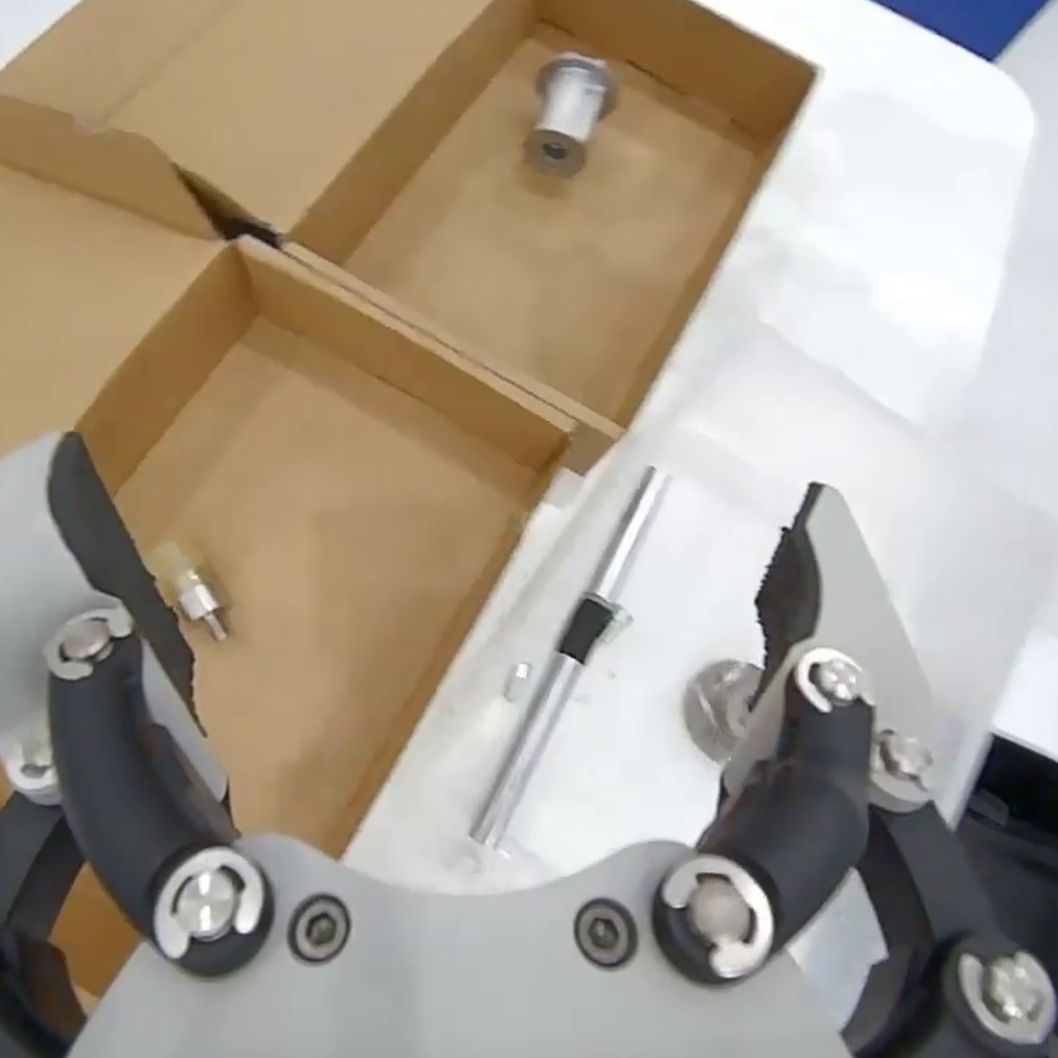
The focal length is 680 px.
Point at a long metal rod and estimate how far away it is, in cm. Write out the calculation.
Position in the image: (560, 674)
Endpoints: (480, 841), (662, 471)
Span in pixels = sqrt((662 - 480)^2 + (841 - 471)^2) = 412 px
Real span: about 22.7 cm
Distance from the camera = focal length * real span / span in pixels = 680 * 22.7 / 412 = 37.5 cm
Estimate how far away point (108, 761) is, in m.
0.071
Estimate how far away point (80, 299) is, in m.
0.361
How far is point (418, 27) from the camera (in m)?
0.444
